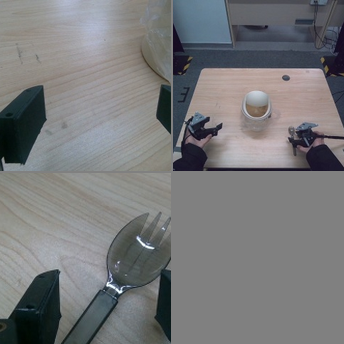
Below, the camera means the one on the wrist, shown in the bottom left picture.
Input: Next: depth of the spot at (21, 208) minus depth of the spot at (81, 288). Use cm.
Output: 2.3 cm
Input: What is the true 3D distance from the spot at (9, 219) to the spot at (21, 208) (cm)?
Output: 1.0 cm
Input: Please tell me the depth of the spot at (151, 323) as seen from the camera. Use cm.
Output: 11.5 cm
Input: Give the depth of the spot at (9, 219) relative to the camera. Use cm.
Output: 14.4 cm
